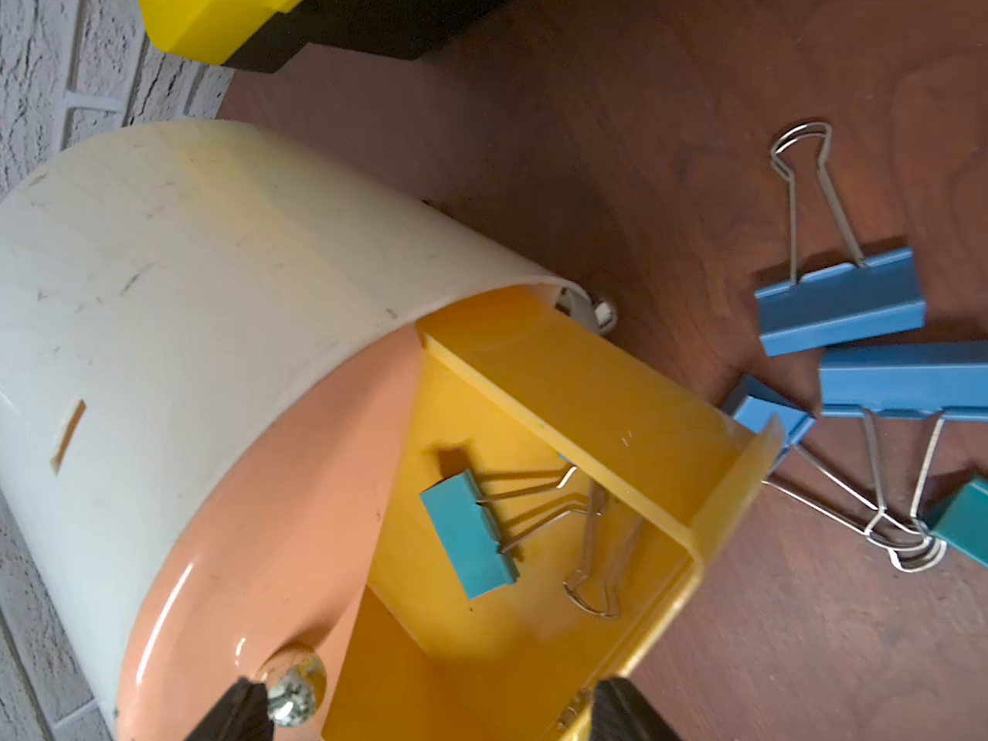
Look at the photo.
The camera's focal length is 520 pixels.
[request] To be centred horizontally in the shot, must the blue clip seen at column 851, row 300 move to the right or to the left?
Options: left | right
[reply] left
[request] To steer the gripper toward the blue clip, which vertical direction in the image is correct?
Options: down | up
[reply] up
